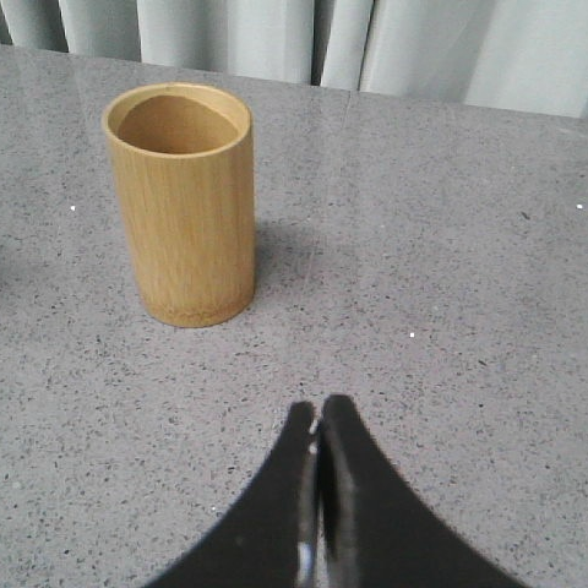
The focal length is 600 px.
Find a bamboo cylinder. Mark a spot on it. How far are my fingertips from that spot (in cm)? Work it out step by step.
Where the fingertips would meet: at (332, 445), depth ≈ 11.7 cm
Bamboo cylinder: at (178, 137), depth ≈ 37.2 cm
Ahead = object depth - fingertip depth = 37.2 - 11.7 = 25.5 cm
Right of the fingertips ≈ -8.8 cm
Down from the fingertips ≈ -11.9 cm
Distance = √(ahead² + right² + down²) = √(25.5² + (-8.8)² + (-11.9)²) = 29.5 cm
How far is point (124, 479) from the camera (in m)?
0.310
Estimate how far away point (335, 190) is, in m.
0.511
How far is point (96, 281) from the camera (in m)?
0.412
